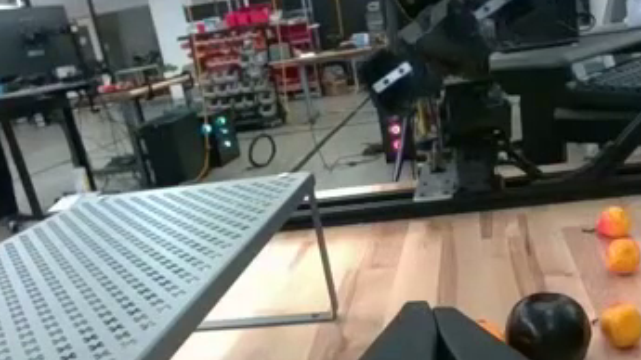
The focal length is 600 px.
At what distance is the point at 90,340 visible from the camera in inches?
10.99

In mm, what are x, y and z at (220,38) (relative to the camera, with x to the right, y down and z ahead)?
(-703, -1007, 4469)

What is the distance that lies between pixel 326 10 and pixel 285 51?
1.383 ft

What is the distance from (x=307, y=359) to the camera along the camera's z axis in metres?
0.49

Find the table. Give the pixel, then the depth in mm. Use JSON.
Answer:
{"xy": [205, 257], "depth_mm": 357}

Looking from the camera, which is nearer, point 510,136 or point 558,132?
point 510,136

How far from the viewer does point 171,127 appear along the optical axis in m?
3.83

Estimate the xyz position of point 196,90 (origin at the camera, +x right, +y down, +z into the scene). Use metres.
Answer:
(-0.886, -0.642, 4.512)

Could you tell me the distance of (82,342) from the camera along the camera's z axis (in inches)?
10.95

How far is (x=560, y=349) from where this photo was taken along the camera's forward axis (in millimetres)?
379

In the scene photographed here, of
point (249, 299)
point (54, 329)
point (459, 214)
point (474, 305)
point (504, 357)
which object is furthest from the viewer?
point (459, 214)

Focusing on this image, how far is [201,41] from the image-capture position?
4457 mm

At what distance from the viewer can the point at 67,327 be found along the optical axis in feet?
0.97

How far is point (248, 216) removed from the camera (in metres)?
0.42

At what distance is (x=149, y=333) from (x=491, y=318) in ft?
1.00

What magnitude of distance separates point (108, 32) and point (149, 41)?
29.0 centimetres

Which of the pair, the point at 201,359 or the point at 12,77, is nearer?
the point at 201,359

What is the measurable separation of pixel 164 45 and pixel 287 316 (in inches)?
173.19
